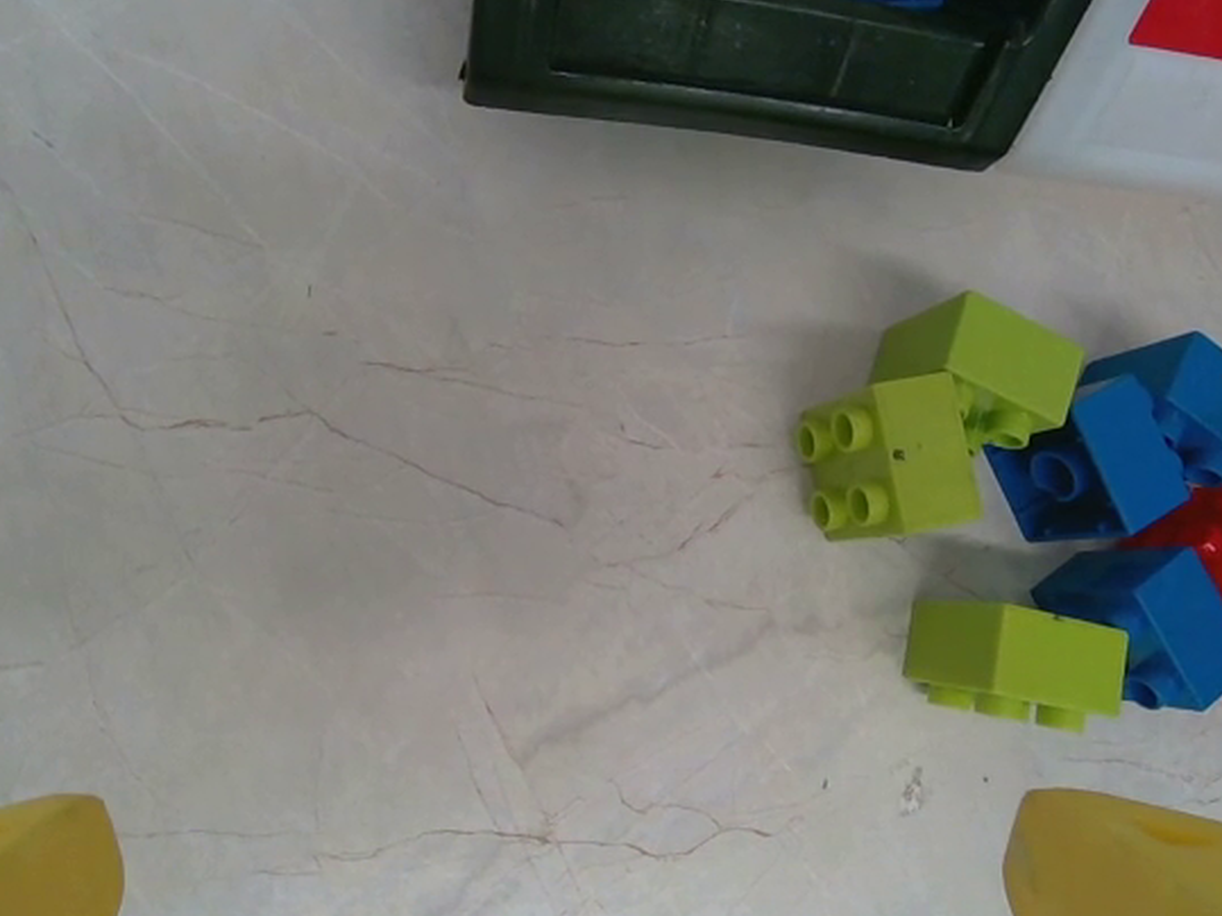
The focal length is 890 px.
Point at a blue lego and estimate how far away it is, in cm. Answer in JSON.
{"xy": [1189, 654], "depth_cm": 19.3}
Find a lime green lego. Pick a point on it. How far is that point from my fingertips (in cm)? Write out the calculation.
Where the fingertips would meet: pixel (561, 840), depth ≈ 9.3 cm
Lime green lego: pixel (1016, 370), depth ≈ 18.9 cm
Forward = object depth − fingertip depth = 18.9 − 9.3 = 9.6 cm
Right of the fingertips ≈ 9.8 cm
Down from the fingertips ≈ -6.4 cm
Straight-line distance = √(forward² + right² + down²) = √(9.6² + 9.8² + (-6.4)²) = 15.1 cm
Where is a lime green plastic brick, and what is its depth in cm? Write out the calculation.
Position in the image: (987, 658)
Opposite edges: (1005, 717), (1026, 608)
Size in the image = √((1026 − 1005)² + (717 − 608)²) = 111 px
Actual size ≈ 2.3 cm
Distance from the camera = focal length × actual size ÷ size in the image = 890 × 2.3 ÷ 111 = 18.4 cm
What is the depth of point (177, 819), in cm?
17.3
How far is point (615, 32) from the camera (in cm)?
16.8
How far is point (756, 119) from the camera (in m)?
0.183
